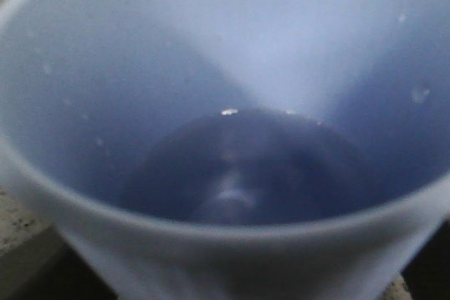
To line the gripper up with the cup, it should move 26 millimeters to the left and 52 millimeters up.
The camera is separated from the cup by 91 millimeters.
